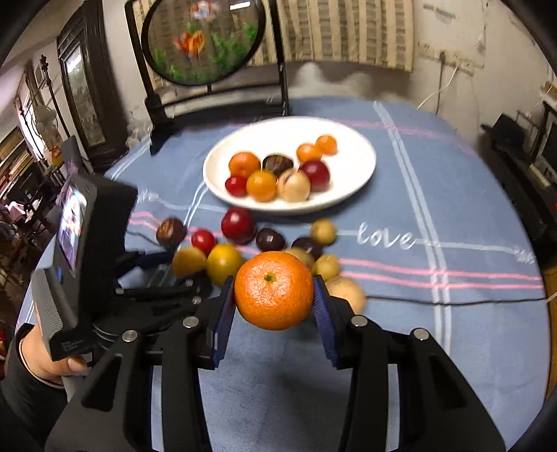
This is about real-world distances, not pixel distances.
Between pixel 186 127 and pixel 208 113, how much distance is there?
0.077 meters

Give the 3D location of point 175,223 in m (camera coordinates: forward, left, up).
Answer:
(0.247, 0.125, 0.004)

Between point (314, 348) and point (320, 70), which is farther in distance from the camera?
point (320, 70)

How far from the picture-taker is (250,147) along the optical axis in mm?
365

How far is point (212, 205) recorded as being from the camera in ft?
0.932

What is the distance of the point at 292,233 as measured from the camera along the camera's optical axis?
0.789ft

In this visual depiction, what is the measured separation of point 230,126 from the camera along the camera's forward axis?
0.471 metres

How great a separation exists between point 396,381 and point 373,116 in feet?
1.590

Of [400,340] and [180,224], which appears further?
[180,224]

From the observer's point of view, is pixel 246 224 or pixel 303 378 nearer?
pixel 303 378

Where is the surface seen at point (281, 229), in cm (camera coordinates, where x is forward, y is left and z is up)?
(24.6, -0.6, -0.3)

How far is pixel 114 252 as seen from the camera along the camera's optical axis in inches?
3.76

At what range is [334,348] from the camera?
67 millimetres

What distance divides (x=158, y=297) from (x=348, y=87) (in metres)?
1.110

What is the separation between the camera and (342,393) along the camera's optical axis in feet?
0.410

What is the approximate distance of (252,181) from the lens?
25.1cm

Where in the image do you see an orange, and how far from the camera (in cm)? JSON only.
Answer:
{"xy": [274, 290], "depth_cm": 9.7}

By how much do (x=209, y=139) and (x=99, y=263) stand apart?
1.358 feet
